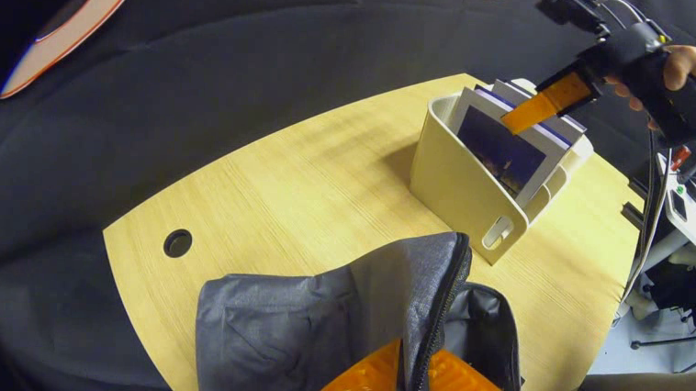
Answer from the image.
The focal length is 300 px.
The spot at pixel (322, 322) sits 33.5 centimetres from the camera.
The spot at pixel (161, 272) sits 40.9 centimetres from the camera.
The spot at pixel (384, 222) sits 47.8 centimetres from the camera.
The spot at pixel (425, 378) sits 8.9 centimetres from the camera.
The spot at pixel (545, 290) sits 38.7 centimetres from the camera.
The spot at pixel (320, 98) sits 63.1 centimetres from the camera.
